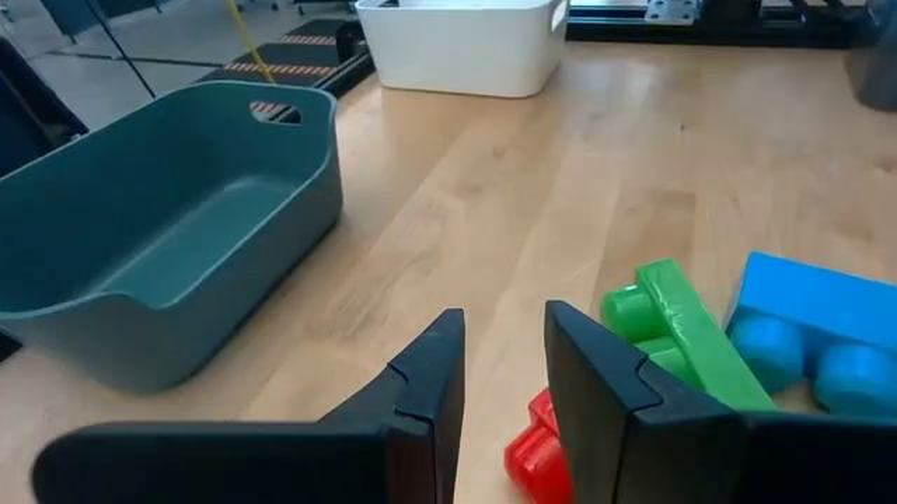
(1) Which direction should the gripper move sideways to line up with the green block located at [655, 312]?
Solution: right
(2) With a forward move of 10 centimeters, do the fingertips end up short of where they'd be level with the long blue block located at [810, 328]?
Solution: No.
(3) Moving right, would the long blue block located at [810, 328] be retreating from the gripper?
Solution: Yes.
(4) The gripper should line up with the red block located at [534, 454]; which way should it move sideways?
Solution: right
(5) To get the red block located at [534, 454] onto the long blue block located at [810, 328], is the required image direction down or up?
Solution: up
(6) vertically in the picture, does the red block located at [534, 454] go down or up to reach the green block located at [655, 312]?
Solution: up
